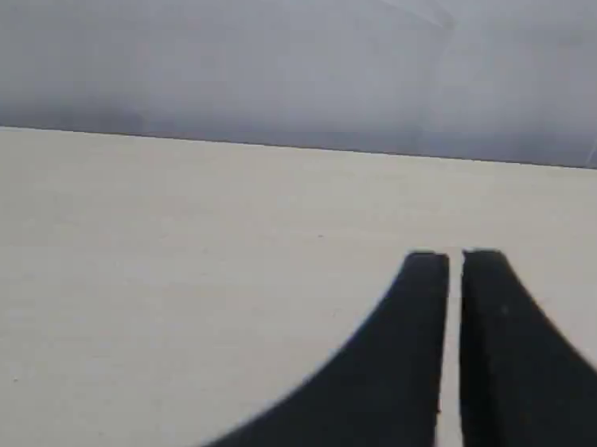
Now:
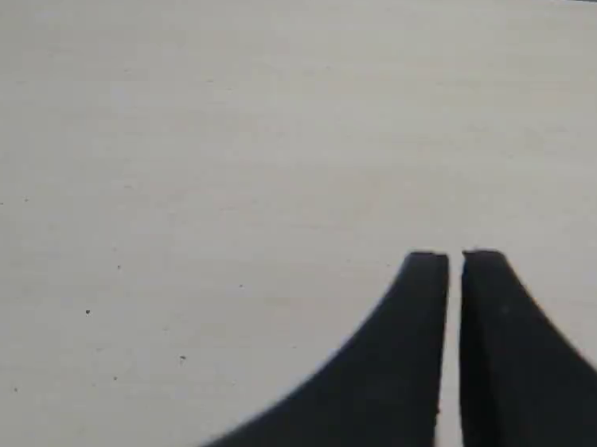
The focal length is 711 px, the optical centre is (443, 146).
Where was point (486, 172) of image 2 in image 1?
hidden
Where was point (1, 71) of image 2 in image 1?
[4, 242]
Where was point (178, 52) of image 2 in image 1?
[178, 221]
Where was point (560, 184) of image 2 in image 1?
hidden
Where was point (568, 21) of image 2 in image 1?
[553, 187]
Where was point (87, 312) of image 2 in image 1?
out of view
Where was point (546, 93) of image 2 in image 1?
[534, 261]
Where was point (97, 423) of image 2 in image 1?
out of view
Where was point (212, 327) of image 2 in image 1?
out of view
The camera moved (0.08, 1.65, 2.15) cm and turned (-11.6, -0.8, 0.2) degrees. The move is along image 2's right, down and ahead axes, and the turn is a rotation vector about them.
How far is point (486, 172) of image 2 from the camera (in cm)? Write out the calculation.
In image 1: hidden, so can't triangulate
Estimated depth ≈ 45.2 cm
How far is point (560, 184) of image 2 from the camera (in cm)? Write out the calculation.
In image 1: hidden, so can't triangulate
Estimated depth ≈ 45.1 cm
